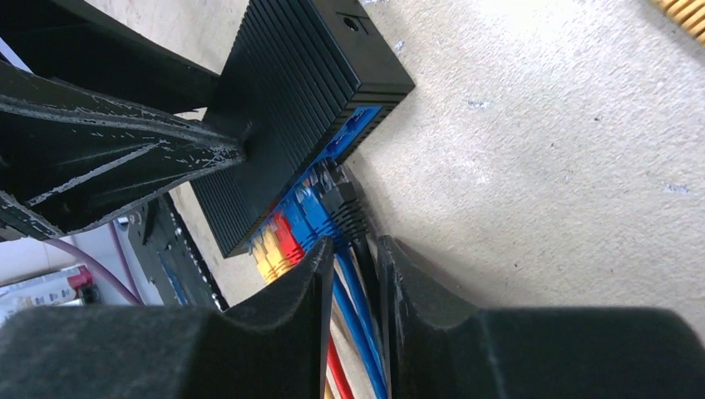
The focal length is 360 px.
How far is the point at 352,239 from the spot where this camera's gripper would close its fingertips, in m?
0.012

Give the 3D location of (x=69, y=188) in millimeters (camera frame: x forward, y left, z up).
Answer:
(144, 117, 7)

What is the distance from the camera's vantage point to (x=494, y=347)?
0.034m

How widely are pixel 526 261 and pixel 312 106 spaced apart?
9.0 centimetres

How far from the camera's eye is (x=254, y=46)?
14.8 cm

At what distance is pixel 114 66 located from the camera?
15.4cm

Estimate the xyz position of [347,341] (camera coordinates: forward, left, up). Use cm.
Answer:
(18.0, 0.6, -6.8)

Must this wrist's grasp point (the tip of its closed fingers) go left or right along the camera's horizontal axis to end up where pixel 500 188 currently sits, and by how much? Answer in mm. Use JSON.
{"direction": "right", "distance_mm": 47}

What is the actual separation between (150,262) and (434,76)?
371 millimetres

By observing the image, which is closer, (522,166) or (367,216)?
(522,166)

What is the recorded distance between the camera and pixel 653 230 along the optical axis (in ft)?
0.293

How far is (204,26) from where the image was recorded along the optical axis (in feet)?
0.719

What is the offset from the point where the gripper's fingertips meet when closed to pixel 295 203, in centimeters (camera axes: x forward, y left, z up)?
(1.5, 2.7, 2.7)

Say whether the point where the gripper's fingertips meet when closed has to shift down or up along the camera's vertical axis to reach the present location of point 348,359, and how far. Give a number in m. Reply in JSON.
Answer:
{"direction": "down", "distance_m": 0.053}

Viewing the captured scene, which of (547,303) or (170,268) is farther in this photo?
(170,268)

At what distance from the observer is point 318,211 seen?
154 millimetres

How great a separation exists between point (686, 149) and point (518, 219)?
0.141ft

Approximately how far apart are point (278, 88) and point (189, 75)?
0.056 metres

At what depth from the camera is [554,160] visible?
0.102m

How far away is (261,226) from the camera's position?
184 millimetres

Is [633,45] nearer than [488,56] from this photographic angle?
Yes

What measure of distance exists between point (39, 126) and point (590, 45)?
170mm

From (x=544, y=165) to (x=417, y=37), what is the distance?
6.0 centimetres

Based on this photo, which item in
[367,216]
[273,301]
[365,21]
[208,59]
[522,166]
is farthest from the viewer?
[208,59]

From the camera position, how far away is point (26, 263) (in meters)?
0.634

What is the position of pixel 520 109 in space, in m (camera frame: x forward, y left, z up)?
(0.105, -0.047, 0.028)

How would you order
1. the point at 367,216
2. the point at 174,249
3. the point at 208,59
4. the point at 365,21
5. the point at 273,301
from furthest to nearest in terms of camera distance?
the point at 174,249, the point at 208,59, the point at 367,216, the point at 365,21, the point at 273,301
